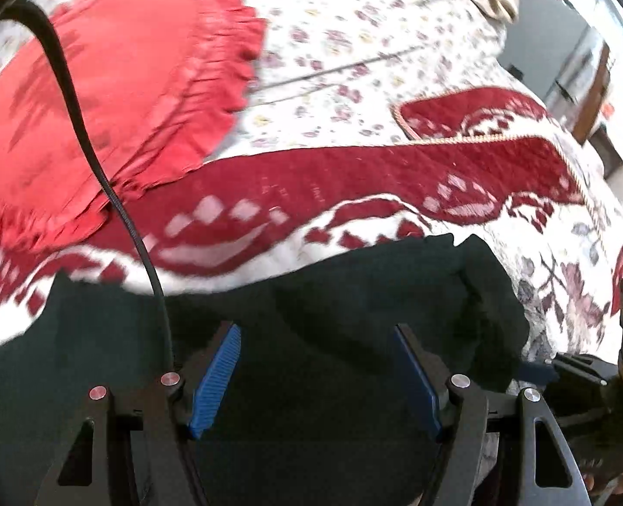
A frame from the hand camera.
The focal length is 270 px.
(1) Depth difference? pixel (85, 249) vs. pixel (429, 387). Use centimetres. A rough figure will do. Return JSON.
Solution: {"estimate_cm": 9}
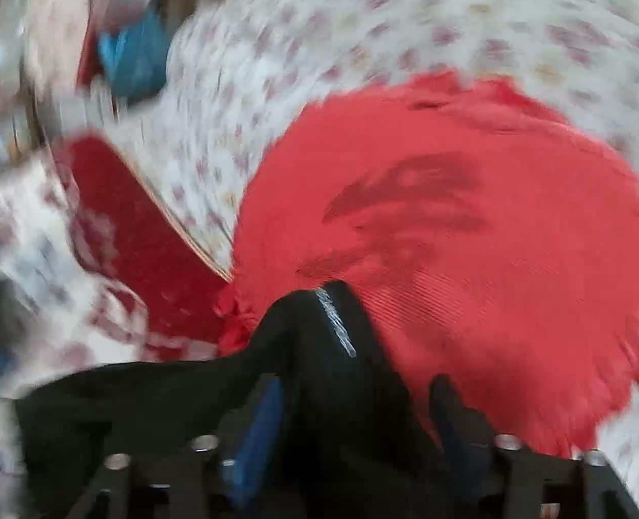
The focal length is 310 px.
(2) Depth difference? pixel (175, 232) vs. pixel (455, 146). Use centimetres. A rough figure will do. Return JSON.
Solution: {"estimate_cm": 16}
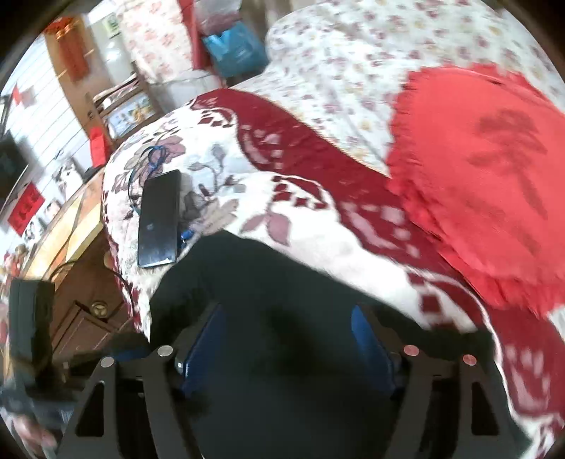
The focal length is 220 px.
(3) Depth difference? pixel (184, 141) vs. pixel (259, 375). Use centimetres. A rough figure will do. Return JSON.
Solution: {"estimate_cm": 20}
